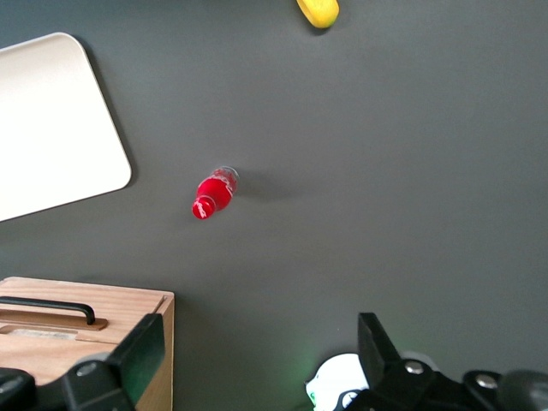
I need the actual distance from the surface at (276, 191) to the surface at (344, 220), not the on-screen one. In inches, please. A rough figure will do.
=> 5
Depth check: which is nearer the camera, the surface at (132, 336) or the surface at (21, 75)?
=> surface at (132, 336)
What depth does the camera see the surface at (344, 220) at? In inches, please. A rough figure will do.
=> 25
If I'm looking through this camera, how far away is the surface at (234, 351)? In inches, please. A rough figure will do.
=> 28
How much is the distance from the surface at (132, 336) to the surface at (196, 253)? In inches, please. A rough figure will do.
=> 21
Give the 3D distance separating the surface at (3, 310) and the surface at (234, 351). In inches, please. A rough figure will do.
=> 16
